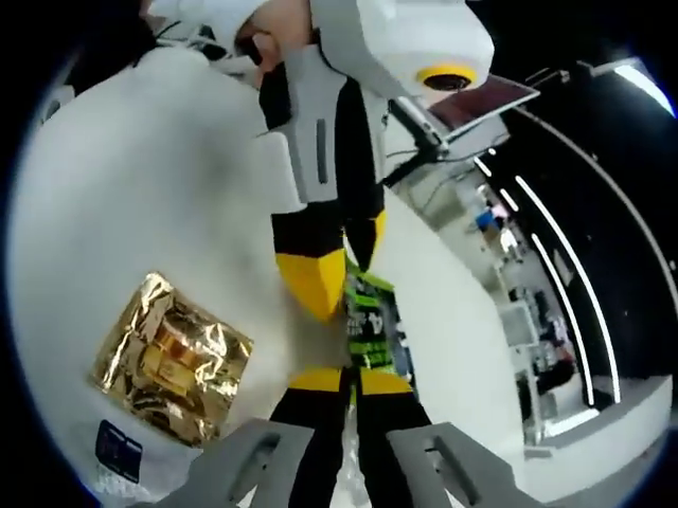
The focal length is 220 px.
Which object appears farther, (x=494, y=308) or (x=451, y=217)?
(x=451, y=217)

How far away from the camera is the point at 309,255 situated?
8.8 cm

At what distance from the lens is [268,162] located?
0.585ft

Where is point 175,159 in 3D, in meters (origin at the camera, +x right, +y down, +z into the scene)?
(-0.122, -0.071, 0.105)

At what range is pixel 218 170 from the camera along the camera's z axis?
0.432ft

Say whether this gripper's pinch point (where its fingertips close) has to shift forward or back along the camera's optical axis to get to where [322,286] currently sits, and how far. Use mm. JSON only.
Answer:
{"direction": "back", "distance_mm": 33}

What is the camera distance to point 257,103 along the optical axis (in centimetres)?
21.6

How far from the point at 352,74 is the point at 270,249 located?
113 millimetres

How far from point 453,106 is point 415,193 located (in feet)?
9.87

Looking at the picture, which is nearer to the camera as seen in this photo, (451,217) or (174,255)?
(174,255)

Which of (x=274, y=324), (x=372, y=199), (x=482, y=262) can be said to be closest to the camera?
(x=274, y=324)

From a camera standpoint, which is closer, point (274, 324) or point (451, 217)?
point (274, 324)

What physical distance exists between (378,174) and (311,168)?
74 mm

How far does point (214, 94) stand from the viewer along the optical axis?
0.16 m

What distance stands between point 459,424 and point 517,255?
14.367 feet

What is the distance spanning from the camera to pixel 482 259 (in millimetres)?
2099

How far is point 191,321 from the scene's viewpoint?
3.16 inches

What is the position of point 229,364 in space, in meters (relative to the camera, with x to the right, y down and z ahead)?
(-0.057, 0.048, 0.084)

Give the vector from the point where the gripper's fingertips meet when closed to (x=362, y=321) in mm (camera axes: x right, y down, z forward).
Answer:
(-4, -15, 20)

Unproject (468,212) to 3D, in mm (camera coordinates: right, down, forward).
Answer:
(1418, -615, 2423)

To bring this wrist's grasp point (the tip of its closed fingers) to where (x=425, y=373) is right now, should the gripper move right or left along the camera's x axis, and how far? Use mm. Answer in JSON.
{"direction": "right", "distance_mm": 61}

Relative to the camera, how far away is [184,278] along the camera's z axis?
0.09m

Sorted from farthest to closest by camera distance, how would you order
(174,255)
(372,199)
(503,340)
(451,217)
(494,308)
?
(451,217)
(494,308)
(503,340)
(372,199)
(174,255)

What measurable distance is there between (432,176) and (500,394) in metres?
3.31

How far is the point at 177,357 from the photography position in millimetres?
67

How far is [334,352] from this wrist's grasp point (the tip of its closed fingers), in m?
0.02

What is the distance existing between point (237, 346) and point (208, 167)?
12.3 cm
